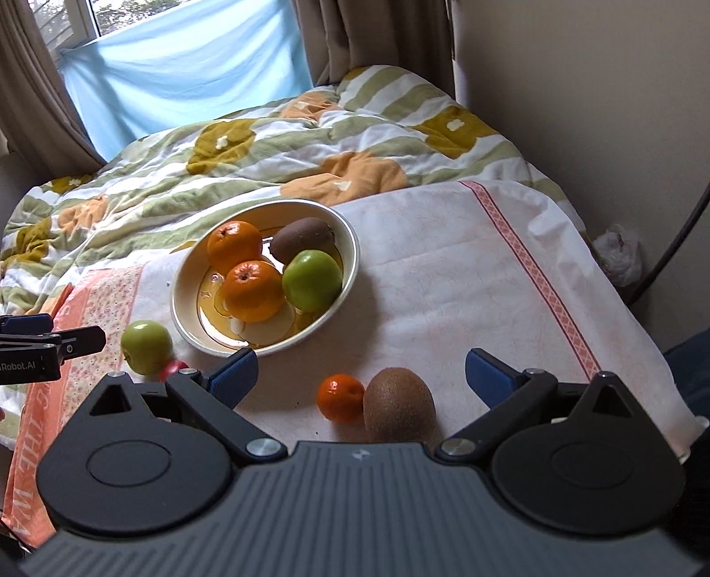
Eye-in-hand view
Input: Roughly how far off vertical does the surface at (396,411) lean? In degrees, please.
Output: 81
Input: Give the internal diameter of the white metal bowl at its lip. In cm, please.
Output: 18.8
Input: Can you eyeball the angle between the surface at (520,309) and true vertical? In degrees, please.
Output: 90
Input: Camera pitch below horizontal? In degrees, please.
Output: 52
